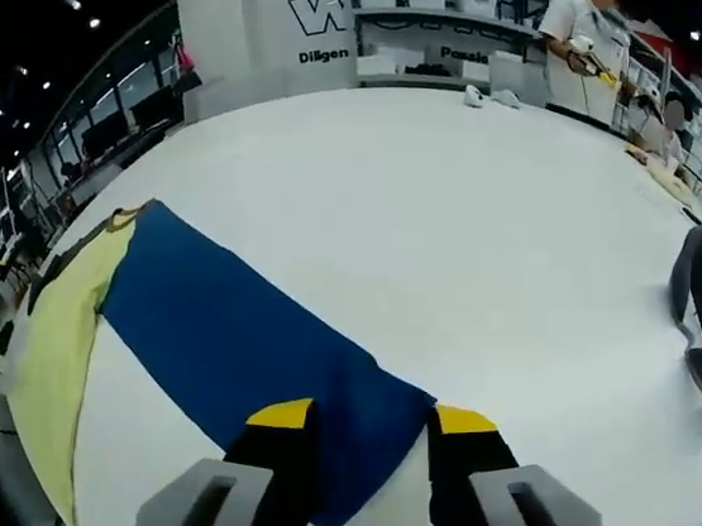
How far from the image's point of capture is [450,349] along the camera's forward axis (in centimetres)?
13.5

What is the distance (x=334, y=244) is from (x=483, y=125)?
428mm

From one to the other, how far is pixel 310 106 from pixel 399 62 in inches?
60.28

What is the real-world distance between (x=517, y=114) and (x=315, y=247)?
27.59 inches

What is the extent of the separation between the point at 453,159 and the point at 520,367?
266 mm

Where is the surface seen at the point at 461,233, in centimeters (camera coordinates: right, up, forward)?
(8.8, 2.5, 20.2)

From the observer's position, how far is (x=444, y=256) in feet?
0.609

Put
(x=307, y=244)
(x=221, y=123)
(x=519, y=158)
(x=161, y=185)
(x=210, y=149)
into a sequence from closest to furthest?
(x=307, y=244) < (x=519, y=158) < (x=161, y=185) < (x=210, y=149) < (x=221, y=123)

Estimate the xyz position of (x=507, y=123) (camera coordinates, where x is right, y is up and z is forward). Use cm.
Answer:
(33.5, 31.5, 45.1)

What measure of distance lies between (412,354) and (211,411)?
0.120 metres

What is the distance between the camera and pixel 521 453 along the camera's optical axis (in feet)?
0.281

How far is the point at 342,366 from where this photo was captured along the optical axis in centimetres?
13.4

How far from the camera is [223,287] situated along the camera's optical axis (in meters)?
0.184

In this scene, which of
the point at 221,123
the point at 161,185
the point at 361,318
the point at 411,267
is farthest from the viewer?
the point at 221,123

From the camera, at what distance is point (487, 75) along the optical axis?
1463 millimetres

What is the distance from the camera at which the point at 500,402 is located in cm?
10.8

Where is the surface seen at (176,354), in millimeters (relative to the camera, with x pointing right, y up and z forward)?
(-120, -60, 146)

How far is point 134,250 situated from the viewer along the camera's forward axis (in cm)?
24.2

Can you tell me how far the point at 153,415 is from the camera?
0.380 ft

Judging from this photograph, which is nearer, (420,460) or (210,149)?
(420,460)

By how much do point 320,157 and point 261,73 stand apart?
2458 millimetres

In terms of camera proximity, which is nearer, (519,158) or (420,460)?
(420,460)

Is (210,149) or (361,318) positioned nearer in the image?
(361,318)
